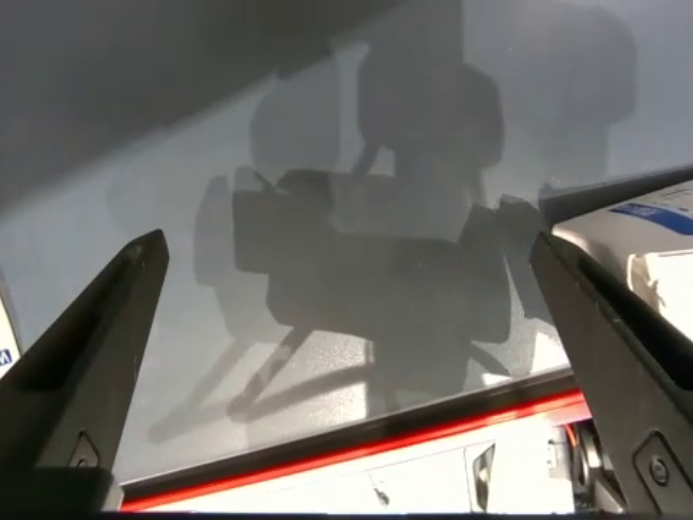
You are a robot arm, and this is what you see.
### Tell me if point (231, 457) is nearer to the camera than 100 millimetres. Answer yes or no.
no

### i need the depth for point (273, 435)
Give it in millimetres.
~177 millimetres

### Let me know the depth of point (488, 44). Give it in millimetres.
~158 millimetres

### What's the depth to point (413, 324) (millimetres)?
~167 millimetres

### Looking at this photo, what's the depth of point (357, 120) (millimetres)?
~169 millimetres

